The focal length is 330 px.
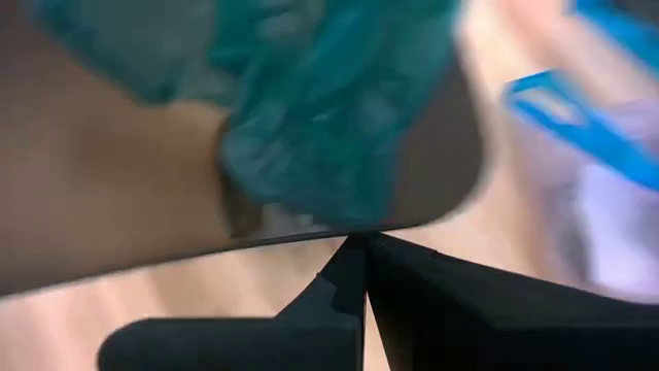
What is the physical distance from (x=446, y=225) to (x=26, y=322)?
44.1 cm

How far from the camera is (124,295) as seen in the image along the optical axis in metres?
0.341

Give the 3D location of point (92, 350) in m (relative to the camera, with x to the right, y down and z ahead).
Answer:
(-0.243, 0.167, 0.336)

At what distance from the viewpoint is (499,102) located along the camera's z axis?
317mm

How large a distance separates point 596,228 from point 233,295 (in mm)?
326

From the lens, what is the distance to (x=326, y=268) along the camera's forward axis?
0.080 meters

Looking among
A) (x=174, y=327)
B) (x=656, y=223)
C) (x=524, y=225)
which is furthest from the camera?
(x=524, y=225)

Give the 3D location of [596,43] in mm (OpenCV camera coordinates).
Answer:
(273, -147, 337)

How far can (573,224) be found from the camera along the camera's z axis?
0.281 meters

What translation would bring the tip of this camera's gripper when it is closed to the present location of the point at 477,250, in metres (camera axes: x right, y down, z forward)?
(0.125, 0.040, 0.195)

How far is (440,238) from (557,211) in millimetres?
101

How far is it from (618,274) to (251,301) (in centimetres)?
31.1

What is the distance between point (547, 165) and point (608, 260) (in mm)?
89

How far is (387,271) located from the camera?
0.253 feet

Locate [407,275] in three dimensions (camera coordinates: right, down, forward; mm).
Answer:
(17, 19, 73)

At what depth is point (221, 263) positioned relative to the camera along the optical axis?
1.101ft

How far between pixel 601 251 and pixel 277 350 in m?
0.317

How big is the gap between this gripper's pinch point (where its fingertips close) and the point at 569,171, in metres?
0.268

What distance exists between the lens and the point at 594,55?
33.9 cm

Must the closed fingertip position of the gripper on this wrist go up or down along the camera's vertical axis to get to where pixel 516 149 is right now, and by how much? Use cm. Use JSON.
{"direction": "up", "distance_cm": 5.4}

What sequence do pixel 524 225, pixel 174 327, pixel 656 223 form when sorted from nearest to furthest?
1. pixel 174 327
2. pixel 656 223
3. pixel 524 225

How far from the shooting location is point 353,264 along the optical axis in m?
0.081

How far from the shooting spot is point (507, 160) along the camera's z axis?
0.311m

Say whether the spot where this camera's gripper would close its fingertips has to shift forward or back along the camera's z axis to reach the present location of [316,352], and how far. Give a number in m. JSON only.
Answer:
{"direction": "back", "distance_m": 0.073}

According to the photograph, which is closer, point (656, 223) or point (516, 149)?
point (656, 223)

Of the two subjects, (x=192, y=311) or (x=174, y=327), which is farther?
(x=192, y=311)

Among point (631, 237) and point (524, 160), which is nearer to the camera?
point (631, 237)
